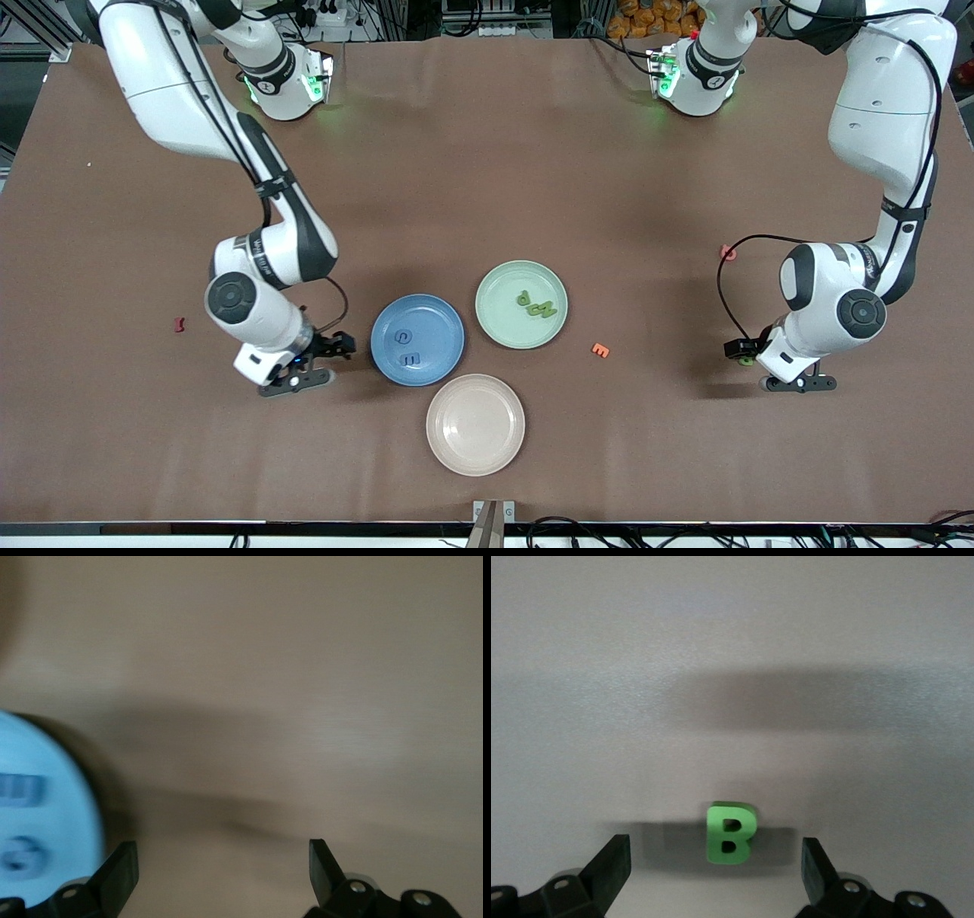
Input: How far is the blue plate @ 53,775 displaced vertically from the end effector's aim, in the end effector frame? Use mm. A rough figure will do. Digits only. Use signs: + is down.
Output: -27
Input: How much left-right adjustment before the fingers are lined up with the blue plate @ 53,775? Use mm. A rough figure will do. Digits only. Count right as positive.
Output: -129
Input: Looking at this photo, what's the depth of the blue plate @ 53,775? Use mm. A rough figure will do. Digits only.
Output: 213
